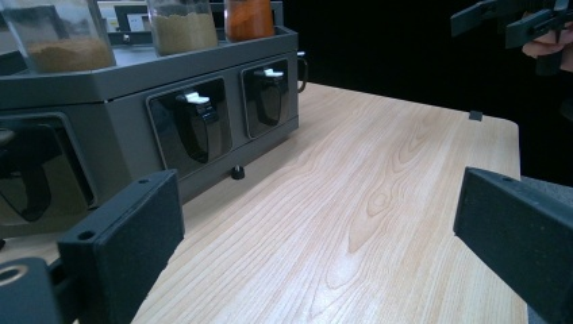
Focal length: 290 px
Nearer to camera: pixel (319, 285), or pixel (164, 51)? pixel (319, 285)
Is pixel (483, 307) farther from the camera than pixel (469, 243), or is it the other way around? pixel (483, 307)
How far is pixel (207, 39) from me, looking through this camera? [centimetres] 27.9 cm
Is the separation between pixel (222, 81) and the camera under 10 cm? no
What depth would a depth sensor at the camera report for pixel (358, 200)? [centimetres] 29.0 cm
